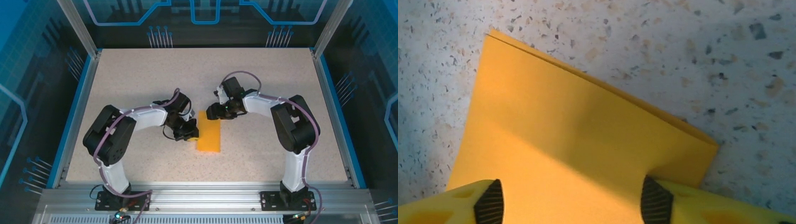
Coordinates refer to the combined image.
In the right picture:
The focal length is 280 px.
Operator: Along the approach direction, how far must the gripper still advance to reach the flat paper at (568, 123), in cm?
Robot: 2 centimeters.
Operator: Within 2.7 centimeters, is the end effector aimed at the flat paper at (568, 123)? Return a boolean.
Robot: True
